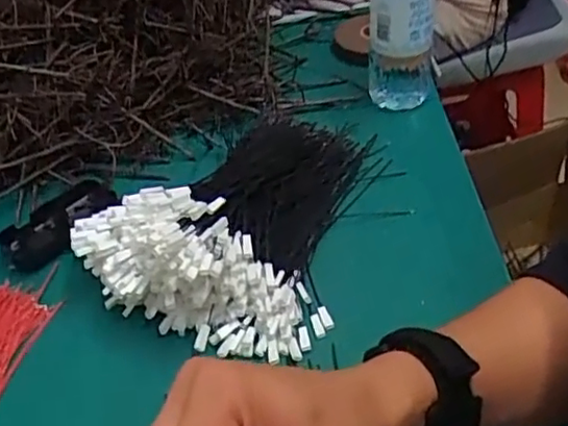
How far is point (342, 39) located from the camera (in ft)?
2.794

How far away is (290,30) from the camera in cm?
90.4

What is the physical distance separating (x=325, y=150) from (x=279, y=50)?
24.1 centimetres

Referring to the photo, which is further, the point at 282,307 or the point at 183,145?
the point at 183,145

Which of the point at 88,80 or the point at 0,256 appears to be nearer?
the point at 0,256

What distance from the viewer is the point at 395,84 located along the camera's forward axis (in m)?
0.744

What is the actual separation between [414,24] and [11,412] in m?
0.505

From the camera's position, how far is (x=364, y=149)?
2.203 ft

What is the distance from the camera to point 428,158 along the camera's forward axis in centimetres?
65.5

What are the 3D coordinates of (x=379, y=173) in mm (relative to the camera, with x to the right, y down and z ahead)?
(93, -39, 645)

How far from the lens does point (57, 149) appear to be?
653 mm

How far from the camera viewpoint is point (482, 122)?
4.666ft

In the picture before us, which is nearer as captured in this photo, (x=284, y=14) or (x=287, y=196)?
(x=287, y=196)

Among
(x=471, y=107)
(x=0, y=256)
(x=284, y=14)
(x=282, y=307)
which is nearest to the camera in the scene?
(x=282, y=307)

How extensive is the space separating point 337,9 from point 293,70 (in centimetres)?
19.4

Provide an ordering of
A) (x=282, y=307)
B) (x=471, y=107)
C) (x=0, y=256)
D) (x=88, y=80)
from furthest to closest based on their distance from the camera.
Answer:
(x=471, y=107), (x=88, y=80), (x=0, y=256), (x=282, y=307)

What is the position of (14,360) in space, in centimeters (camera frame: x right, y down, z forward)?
(-21.3, 11.7, 51.3)

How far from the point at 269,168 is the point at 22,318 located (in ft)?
0.824

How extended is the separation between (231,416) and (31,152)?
47.3cm

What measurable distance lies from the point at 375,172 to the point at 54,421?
36.1 centimetres

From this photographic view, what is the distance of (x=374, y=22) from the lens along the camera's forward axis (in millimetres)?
666

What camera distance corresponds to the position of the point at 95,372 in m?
0.503

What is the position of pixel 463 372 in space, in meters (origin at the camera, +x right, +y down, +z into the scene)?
(0.085, 0.075, 0.323)
